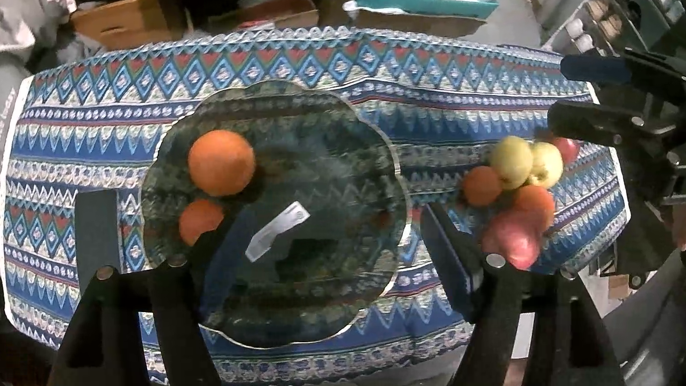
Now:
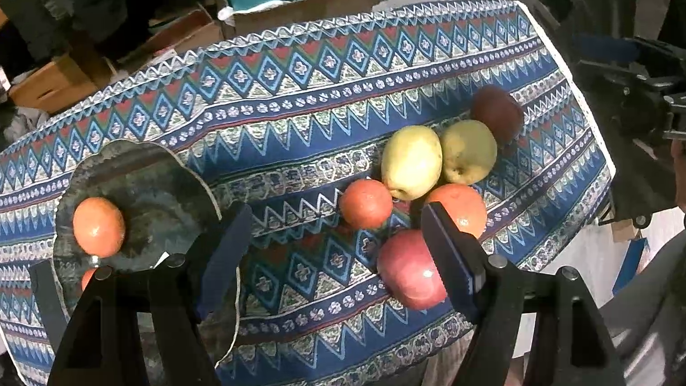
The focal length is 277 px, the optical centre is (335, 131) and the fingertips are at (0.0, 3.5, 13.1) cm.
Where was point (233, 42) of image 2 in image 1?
[383, 32]
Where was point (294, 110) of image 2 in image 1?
[430, 102]
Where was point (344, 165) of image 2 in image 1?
[461, 155]
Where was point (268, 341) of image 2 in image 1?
[390, 296]
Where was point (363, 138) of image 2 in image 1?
[474, 139]
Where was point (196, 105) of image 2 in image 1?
[353, 74]
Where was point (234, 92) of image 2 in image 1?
[389, 73]
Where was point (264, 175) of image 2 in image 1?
[411, 147]
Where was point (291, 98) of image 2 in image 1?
[428, 93]
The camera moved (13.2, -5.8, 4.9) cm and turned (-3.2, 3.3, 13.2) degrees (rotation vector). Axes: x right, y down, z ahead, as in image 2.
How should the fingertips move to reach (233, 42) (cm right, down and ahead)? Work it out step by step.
In image 1: (383, 32)
Lens distortion: too large to triangulate
Depth by eye ≈ 29.8 cm
Right of the camera ≈ -12.0 cm
Down from the camera ≈ -10.4 cm
Offset = (right, down, depth) − fingertips = (-12.0, -10.4, 29.8) − (0.0, 3.5, 13.1) = (-12.0, -13.9, 16.7) cm
Would closing now pinch that exact spot? no
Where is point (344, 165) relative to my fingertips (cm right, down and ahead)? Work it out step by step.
In image 1: (461, 155)
Lens distortion: too large to triangulate
Depth by eye ≈ 28.1 cm
Right of the camera = (x − centre x) × depth ÷ focal length = (344 − 335) × 28.1 ÷ 277 = 0.9 cm
Down from the camera = (y − centre y) × depth ÷ focal length = (165 − 131) × 28.1 ÷ 277 = 3.4 cm
Offset = (right, down, depth) − fingertips = (0.9, 3.4, 28.1) − (0.0, 3.5, 13.1) = (0.9, -0.1, 15.0) cm
Would closing now pinch that exact spot? no
